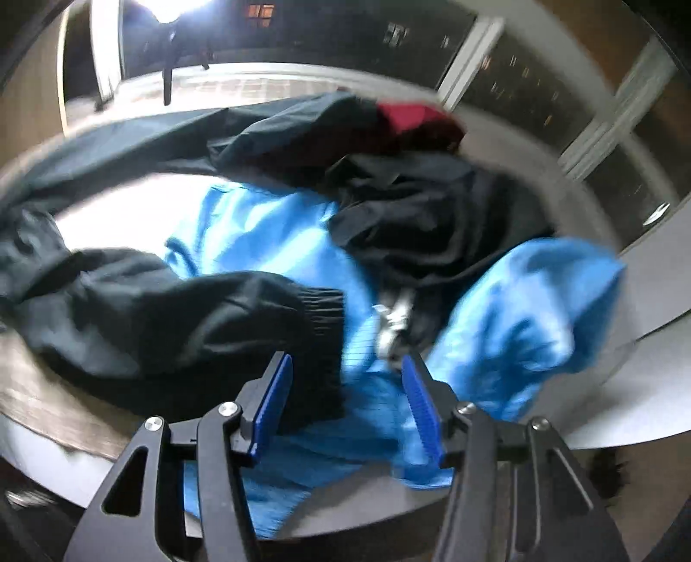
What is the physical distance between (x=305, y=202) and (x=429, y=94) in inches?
23.59

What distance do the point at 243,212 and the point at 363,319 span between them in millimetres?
168

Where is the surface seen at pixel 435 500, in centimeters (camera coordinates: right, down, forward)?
(9.4, 22.1, 20.0)

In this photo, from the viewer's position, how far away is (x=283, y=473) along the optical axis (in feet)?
0.587

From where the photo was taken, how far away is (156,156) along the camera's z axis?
0.296 m

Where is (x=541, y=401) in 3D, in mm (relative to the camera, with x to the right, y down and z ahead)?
(283, 161, 281)

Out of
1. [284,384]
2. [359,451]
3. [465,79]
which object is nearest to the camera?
[284,384]

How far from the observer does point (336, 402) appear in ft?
0.558

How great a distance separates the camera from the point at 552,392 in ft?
0.948

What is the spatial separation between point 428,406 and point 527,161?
2.790ft

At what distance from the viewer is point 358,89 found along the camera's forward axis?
504 millimetres

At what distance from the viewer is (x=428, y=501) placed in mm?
200

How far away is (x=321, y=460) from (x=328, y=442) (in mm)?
27

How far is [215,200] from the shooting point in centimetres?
26.9

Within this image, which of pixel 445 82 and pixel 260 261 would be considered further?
pixel 445 82

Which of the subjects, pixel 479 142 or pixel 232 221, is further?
pixel 479 142

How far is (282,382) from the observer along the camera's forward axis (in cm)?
9.7
